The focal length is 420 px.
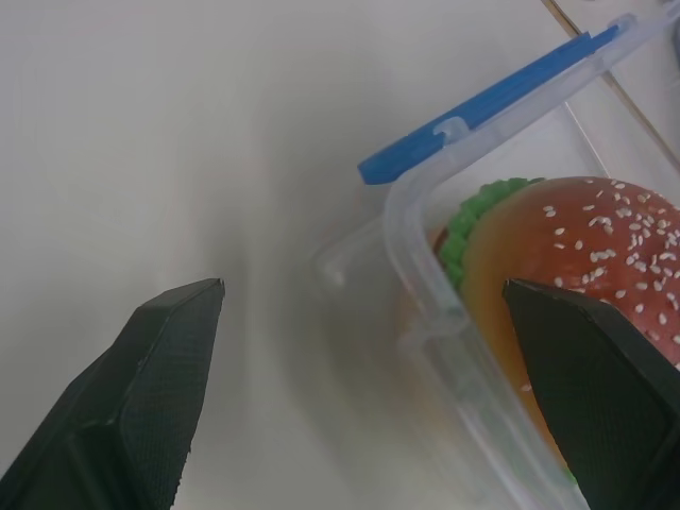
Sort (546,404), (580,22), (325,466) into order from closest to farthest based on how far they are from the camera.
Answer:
(546,404) < (325,466) < (580,22)

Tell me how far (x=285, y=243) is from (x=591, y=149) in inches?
6.95

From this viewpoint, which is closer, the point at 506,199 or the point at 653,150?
the point at 506,199

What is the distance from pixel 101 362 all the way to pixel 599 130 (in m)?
0.25

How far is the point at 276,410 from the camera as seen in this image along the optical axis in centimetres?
12.8

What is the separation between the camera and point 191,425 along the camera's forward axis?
8.0 cm

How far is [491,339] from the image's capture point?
116mm

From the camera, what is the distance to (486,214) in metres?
0.13

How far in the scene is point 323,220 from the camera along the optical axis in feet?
0.48

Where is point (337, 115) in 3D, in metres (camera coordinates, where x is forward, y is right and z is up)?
(0.162, -0.001, 0.055)

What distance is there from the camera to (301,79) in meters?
0.16

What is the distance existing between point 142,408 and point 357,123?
13.2cm

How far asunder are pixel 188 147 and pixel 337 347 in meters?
0.08

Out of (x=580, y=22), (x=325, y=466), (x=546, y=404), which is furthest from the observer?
(x=580, y=22)

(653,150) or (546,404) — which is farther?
(653,150)

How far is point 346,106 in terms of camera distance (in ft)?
0.54

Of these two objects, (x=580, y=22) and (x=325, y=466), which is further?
(x=580, y=22)

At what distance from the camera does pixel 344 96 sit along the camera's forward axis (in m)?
0.17

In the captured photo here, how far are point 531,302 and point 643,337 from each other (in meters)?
0.03

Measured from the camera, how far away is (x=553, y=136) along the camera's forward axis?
0.21 meters

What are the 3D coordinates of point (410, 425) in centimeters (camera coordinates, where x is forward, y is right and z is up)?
(14.2, 2.4, -5.7)

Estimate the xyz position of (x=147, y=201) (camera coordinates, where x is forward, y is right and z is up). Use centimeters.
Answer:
(12.8, -5.9, 1.7)
